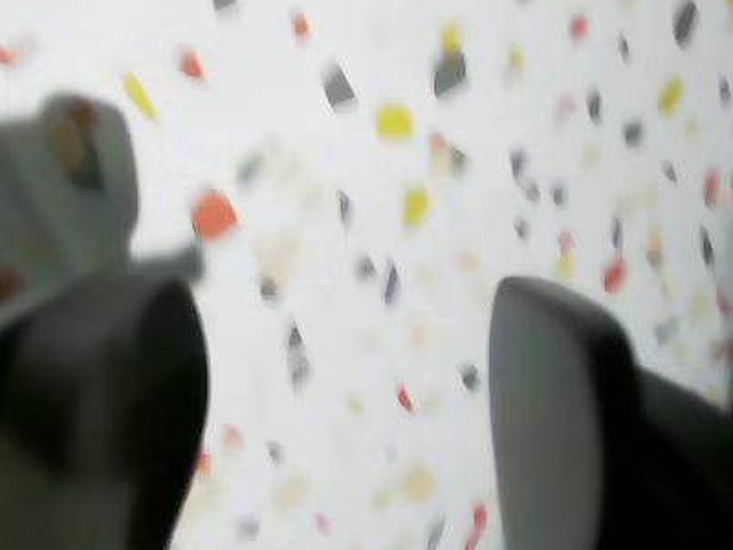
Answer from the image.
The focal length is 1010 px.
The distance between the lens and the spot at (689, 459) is 3.2 in.
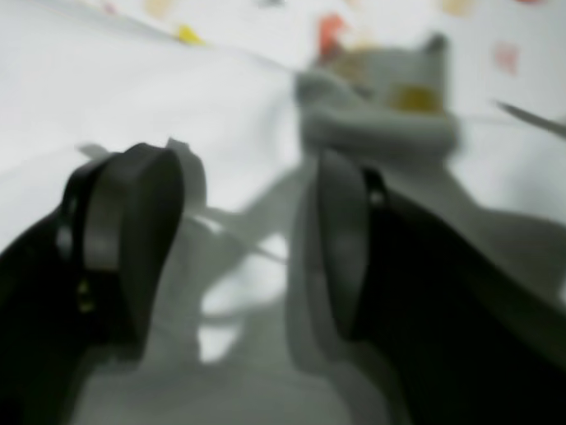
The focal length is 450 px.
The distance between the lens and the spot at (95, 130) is 4.8 in.
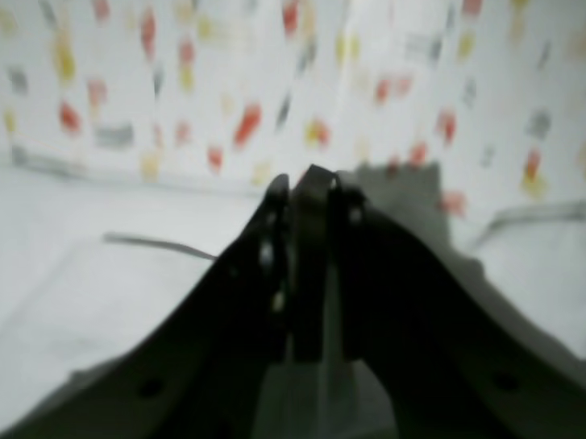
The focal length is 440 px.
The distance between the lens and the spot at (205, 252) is 7.8 in.
